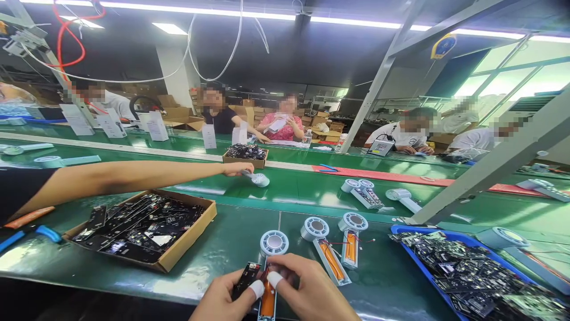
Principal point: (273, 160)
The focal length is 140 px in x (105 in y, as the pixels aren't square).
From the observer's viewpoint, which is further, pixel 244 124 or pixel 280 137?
pixel 280 137

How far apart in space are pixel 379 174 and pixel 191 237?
901 mm

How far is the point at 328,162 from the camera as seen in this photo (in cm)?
120.8

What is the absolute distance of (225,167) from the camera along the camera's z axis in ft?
1.54

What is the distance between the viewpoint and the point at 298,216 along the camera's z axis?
43.1 cm

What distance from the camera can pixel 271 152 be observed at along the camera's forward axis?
1.24 meters

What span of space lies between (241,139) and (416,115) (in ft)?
4.92

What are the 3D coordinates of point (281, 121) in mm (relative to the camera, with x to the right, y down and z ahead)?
(60, -384, 1035)

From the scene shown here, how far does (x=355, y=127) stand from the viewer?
0.92m

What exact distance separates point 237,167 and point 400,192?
2.144ft

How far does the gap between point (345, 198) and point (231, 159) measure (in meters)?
0.55

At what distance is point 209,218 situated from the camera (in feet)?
1.22

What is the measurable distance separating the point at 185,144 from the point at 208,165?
100.6 cm

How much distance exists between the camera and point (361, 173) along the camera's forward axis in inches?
29.90

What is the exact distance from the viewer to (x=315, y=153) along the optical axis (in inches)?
45.60

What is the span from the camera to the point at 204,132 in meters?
0.86

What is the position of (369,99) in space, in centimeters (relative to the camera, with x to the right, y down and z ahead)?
(56.4, -47.8, 82.2)

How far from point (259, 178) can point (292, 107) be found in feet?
3.49

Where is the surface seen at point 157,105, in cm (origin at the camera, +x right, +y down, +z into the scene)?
(-108.0, -69.0, 131.0)
